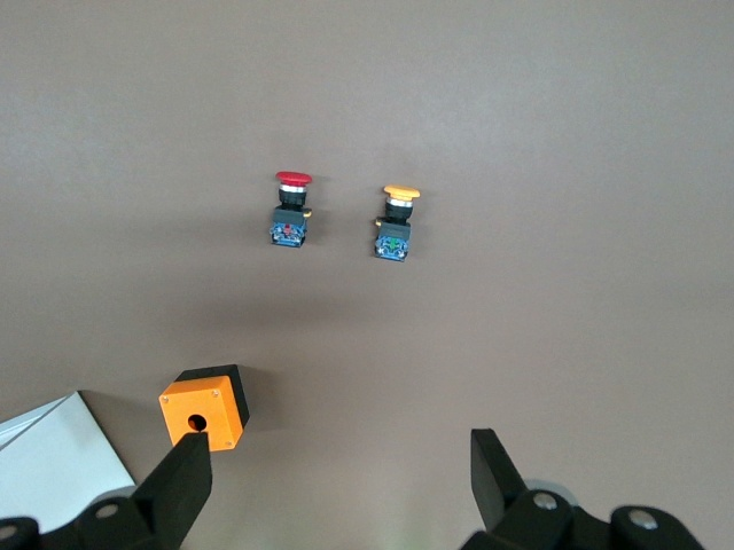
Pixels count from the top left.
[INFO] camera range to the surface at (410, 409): 21.9in
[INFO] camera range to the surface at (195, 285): 20.5in
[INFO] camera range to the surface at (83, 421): 21.3in
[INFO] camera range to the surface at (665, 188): 18.9in
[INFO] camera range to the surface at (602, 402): 21.6in
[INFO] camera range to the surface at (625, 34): 17.4in
